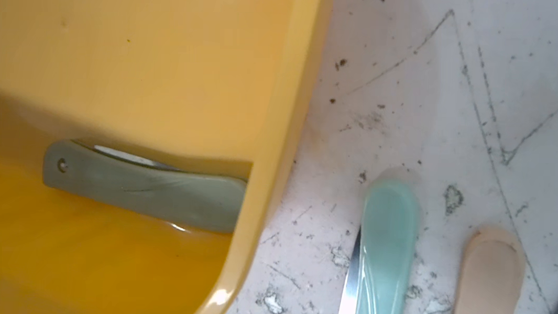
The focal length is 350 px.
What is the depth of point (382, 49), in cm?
13.5
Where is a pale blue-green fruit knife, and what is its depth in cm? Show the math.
Pixel: (377, 278)
Endpoints: (343, 292), (403, 304)
Span in the image = √((403 − 343)² + (304 − 292)²) = 61 px
Real span ≈ 2.5 cm
Depth = focal length × real span ÷ span in the image = 350 × 2.5 ÷ 61 = 14.3 cm
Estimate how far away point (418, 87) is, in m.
0.136
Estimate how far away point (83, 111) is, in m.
0.157
